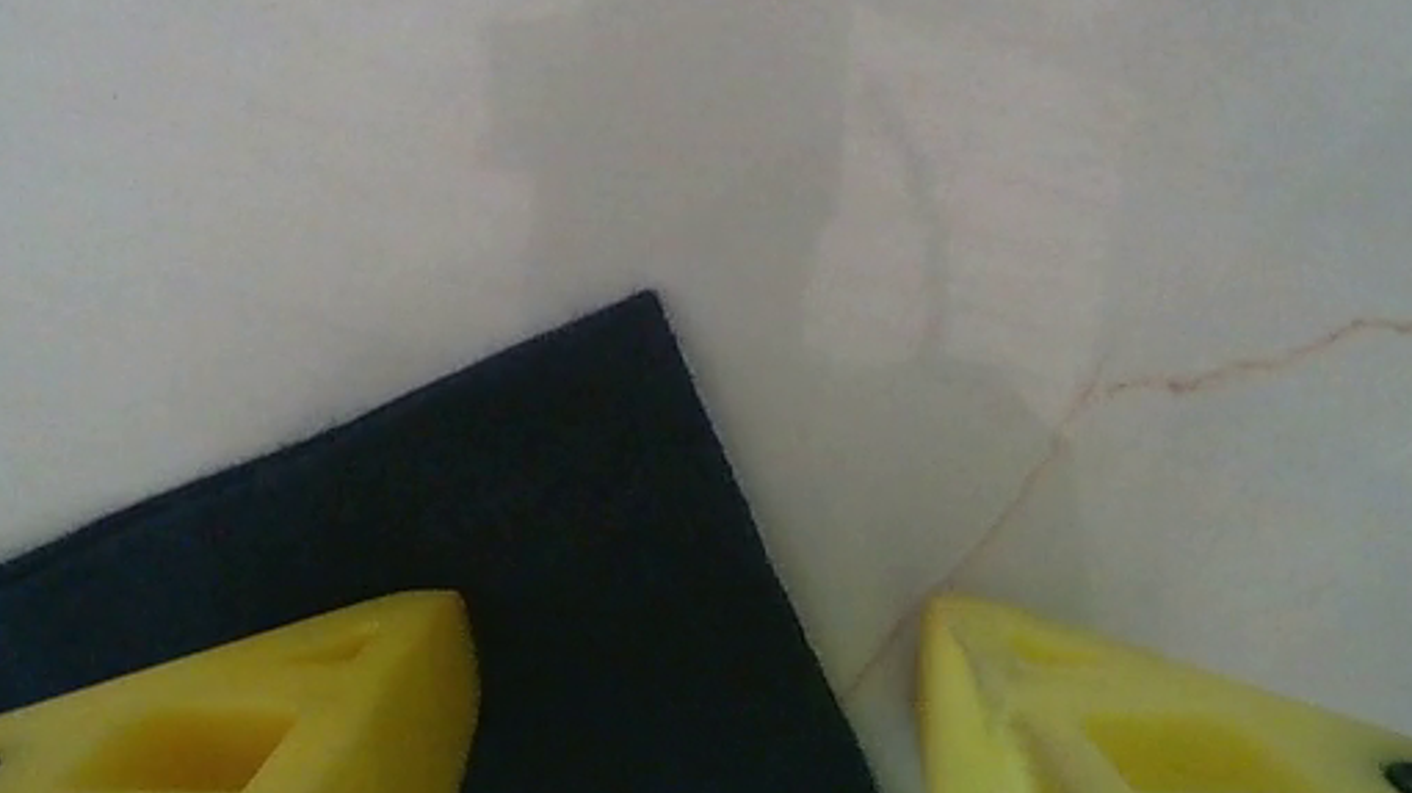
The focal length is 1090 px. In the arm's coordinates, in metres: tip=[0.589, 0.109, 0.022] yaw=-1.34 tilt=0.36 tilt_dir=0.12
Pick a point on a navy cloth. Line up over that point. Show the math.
Navy cloth: pixel (667, 763)
Spot straight below the gripper: (687, 642)
Error right in the picture ~ -0.002 m
Error up in the picture ~ -0.011 m
Picture right, in the arm's axes = (cos(yaw), sin(yaw)) = (cos(-1.34), sin(-1.34)) = (0.229, -0.973)
Picture up, in the arm's axes = (-sin(yaw), cos(yaw)) = (0.973, 0.229)
Move = error right * picture right + error up * picture up = -0.002 * (0.229, -0.973) + (-0.011) * (0.973, 0.229) = (-0.011, -0.001) m
New position = tip + move = (0.589, 0.109) + (-0.011, -0.001) = (0.578, 0.108) m
Length of the move = sqrt((-0.011)**2 + (-0.001)**2) = 0.011 m
Lined up before the move (within 0.02 m)? 0.011 < 0.02, so yes
